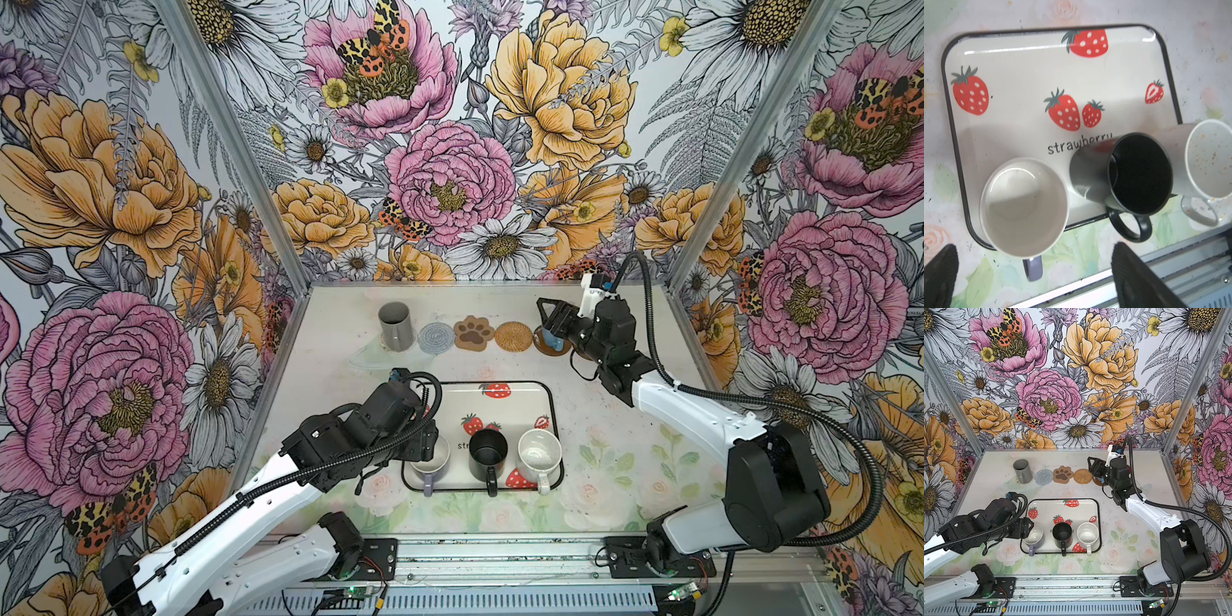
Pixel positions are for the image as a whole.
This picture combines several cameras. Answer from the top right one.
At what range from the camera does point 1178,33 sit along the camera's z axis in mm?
405

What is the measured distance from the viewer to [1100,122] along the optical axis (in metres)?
0.324

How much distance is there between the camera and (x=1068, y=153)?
11.76 inches

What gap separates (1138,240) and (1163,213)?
0.430ft

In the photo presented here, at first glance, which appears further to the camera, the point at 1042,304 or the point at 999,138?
the point at 1042,304

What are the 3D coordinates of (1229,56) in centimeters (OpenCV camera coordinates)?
(28.8, -18.0, 45.4)

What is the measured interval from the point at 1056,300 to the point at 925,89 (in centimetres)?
32.2

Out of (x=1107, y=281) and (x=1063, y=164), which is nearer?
(x=1063, y=164)

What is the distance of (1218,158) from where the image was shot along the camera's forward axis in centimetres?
31.0

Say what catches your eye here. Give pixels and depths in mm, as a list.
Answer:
- lavender mug (1024, 208): 263 mm

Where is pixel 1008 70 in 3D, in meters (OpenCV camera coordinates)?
(-0.100, -0.111, 0.265)

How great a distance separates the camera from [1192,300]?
0.380 metres

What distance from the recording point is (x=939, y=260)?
7.1cm

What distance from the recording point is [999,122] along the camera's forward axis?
0.257 metres

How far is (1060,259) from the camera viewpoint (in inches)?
11.41

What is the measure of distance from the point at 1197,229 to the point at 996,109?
38.2 cm

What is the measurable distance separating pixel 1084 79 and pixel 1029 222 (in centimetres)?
21.4

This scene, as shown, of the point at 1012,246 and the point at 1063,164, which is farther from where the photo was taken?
the point at 1063,164
